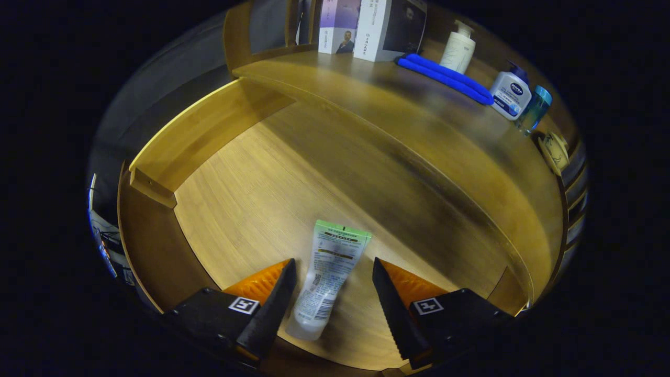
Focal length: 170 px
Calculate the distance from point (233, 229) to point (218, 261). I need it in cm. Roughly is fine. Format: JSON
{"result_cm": 5}
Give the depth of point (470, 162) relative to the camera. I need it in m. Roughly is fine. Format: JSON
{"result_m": 0.07}
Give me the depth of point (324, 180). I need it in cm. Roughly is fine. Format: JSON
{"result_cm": 19}
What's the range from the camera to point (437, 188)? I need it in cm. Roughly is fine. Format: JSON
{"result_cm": 7}
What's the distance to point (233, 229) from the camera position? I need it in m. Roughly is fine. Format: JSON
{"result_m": 0.15}
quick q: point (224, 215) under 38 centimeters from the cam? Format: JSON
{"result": true}
